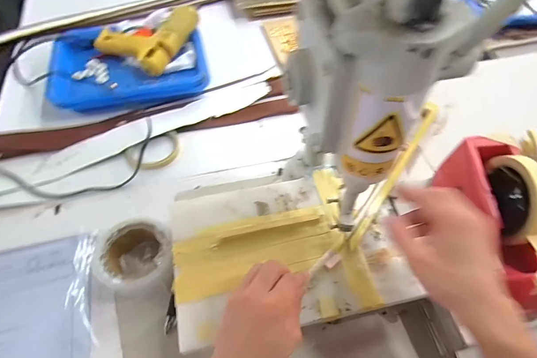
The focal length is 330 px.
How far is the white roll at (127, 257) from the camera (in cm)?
44.4
